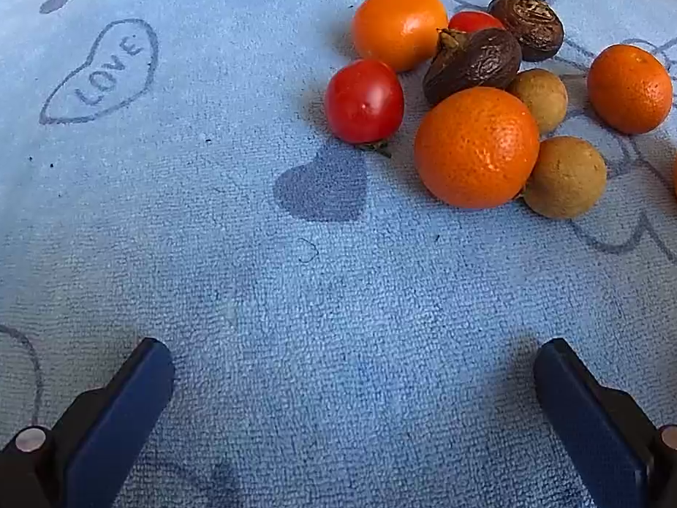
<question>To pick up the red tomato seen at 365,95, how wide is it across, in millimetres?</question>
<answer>26 mm</answer>
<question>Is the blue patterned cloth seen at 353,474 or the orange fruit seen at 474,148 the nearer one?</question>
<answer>the blue patterned cloth</answer>
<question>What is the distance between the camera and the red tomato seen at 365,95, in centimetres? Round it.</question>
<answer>14 cm</answer>
